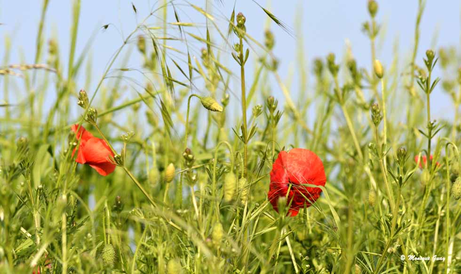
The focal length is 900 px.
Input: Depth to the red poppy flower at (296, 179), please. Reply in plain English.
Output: The depth is 72.4 centimeters.
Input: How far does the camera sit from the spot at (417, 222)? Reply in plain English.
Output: I'd estimate 80.1 centimeters.
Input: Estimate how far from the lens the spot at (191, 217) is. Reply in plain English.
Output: Maybe 63.9 centimeters.
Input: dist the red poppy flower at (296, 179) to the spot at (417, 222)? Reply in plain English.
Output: Approximately 14.3 centimeters.
